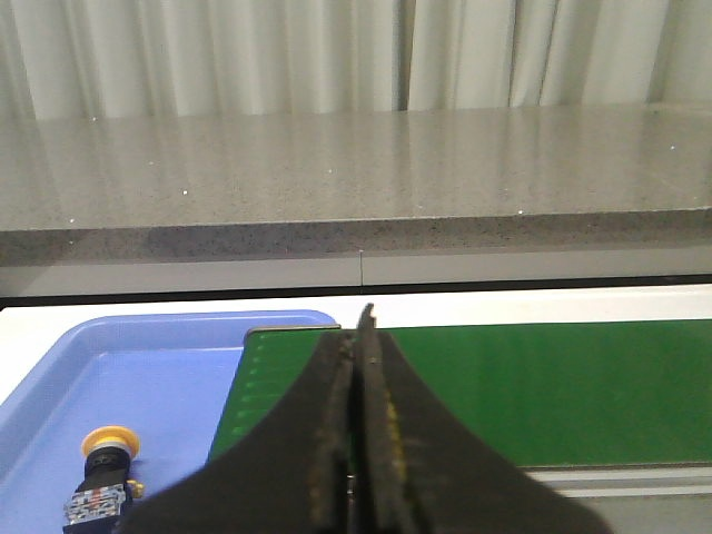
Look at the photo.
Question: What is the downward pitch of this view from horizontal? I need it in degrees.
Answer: 21°

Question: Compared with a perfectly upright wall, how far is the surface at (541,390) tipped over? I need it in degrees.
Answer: 84°

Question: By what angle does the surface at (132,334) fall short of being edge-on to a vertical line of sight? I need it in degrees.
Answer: 7°

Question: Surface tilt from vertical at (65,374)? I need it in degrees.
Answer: 17°

